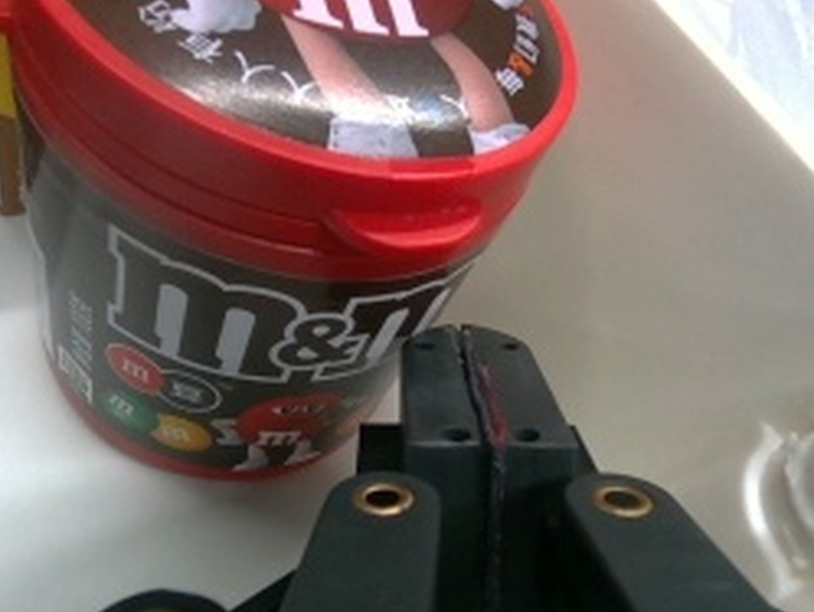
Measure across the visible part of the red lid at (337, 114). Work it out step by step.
True span ≈ 5.5 cm
Edge pixels: (44, 114), (567, 114)
Apparent span = 567 − 44 = 523 px
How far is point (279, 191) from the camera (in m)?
0.066
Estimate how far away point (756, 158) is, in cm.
8.5
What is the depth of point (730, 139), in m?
0.087
